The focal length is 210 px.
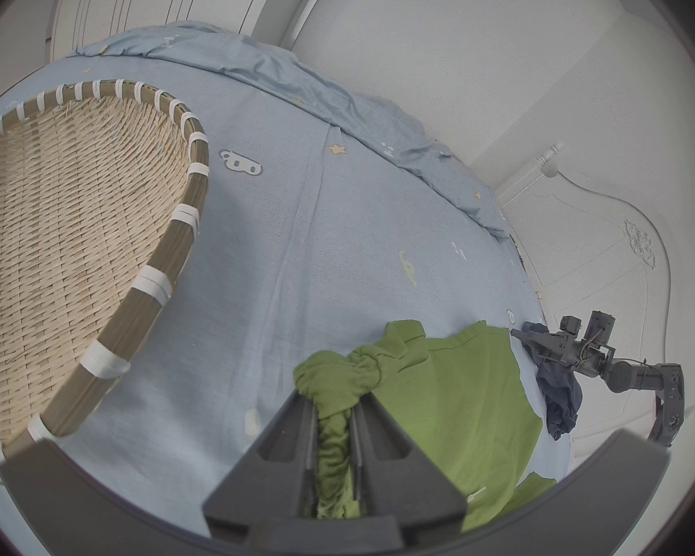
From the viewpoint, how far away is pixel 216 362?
0.104 meters

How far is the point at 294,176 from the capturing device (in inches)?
8.97

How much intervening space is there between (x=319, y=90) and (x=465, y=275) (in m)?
0.498

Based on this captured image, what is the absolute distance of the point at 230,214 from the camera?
157mm

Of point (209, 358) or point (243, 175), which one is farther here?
point (243, 175)

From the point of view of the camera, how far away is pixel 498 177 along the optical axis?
1189 mm

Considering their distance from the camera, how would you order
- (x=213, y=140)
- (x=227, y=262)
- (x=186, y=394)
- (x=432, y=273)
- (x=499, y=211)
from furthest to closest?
(x=499, y=211) → (x=432, y=273) → (x=213, y=140) → (x=227, y=262) → (x=186, y=394)

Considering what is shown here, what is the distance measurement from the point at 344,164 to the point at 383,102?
45.7cm

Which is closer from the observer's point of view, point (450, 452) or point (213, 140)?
point (450, 452)

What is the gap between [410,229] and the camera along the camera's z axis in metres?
0.319

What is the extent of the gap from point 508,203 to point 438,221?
102.9 cm

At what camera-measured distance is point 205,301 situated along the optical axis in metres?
0.116

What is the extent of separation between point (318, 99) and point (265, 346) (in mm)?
500

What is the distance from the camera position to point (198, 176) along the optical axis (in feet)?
0.234

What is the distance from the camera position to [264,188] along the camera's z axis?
0.193 metres

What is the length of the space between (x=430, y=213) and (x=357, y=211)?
0.220 meters

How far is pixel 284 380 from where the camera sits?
0.123 metres

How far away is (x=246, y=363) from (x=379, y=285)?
0.145 metres

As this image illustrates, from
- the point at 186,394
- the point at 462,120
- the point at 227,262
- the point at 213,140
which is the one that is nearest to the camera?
the point at 186,394

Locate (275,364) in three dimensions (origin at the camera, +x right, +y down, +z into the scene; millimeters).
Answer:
(-45, 56, 125)

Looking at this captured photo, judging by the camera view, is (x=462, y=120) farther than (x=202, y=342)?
Yes

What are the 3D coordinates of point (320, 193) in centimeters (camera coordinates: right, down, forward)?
(-3.1, -10.1, 23.8)

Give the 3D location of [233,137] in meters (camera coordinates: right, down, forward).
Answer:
(-0.139, -0.176, 0.207)
